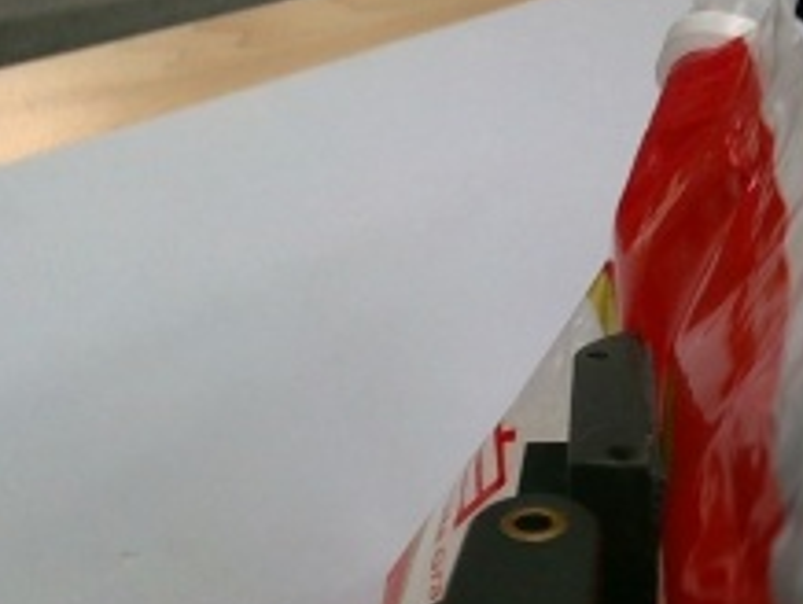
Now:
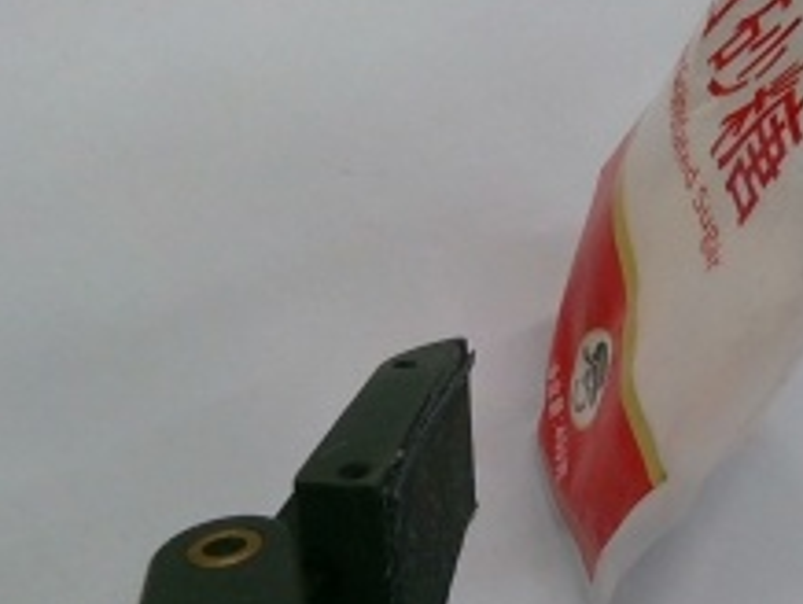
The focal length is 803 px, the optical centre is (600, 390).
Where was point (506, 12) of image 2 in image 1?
[309, 299]
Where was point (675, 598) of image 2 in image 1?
out of view
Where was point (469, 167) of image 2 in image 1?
[271, 514]
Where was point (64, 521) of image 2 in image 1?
out of view
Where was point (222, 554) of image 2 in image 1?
on the gripper
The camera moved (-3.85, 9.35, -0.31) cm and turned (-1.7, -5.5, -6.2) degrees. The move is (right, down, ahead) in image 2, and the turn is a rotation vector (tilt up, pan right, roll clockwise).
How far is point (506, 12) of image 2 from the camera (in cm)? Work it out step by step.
Match in image 1: (309, 299)
Lens distortion: small
Without the rotation = (309, 299) rotated by (1.7, 5.5, 6.2) degrees = (405, 252)
Disparity in y = 252 - 12 = 240 px
Pixels from centre = 252 - 390 = -138 px
Depth = (focal length · move down - pixels from centre · move ahead) / disparity = (803 · 9.35 - (-138) · (-0.31)) / 240 = (7508.05 - 42.78) / 240 = 7465.27 / 240 = 31.1 cm
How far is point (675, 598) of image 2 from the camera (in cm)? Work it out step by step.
Match in image 1: out of view, so can't triangulate
Depth ≈ 19.8 cm
